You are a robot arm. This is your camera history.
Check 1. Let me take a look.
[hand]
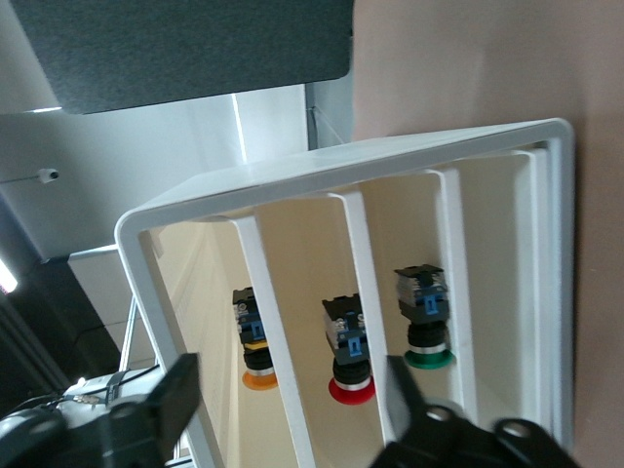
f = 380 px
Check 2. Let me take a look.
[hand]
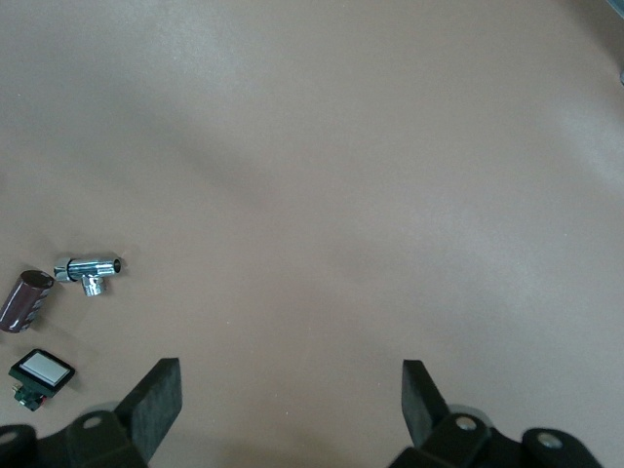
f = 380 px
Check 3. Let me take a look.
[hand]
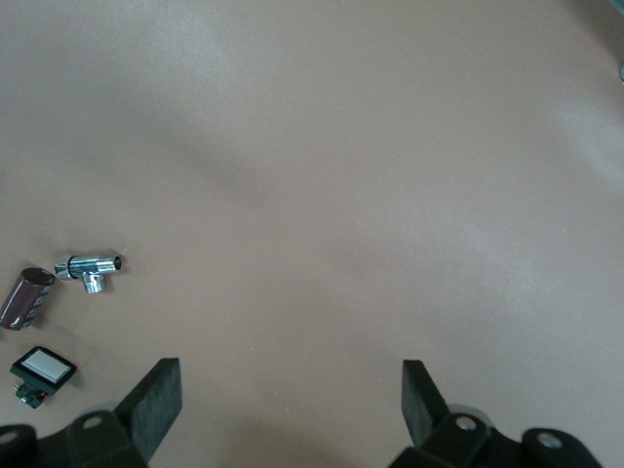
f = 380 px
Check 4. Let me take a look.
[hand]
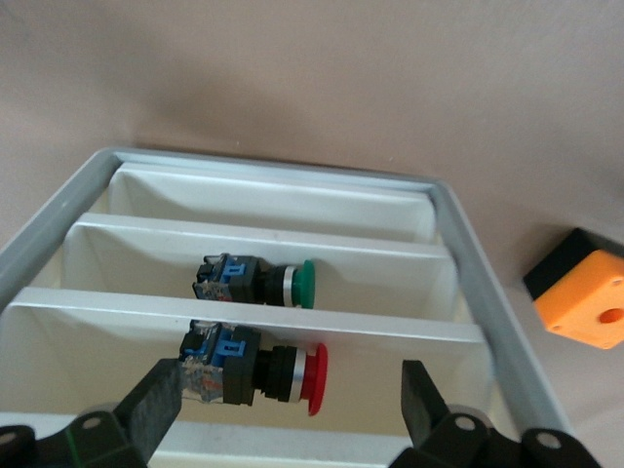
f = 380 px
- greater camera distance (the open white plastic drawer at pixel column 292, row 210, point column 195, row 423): The open white plastic drawer at pixel column 292, row 210.
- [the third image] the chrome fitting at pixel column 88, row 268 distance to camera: 377 millimetres.
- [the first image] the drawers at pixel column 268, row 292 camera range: 233 millimetres.
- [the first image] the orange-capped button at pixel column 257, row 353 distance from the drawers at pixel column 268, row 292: 83 millimetres.
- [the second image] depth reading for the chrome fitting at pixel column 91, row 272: 377 millimetres.
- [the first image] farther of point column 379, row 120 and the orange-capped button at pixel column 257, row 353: Point column 379, row 120.
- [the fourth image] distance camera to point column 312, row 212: 315 millimetres.
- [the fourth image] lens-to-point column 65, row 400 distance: 226 millimetres.
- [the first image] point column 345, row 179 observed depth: 222 millimetres.
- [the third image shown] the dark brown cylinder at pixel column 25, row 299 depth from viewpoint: 379 millimetres.
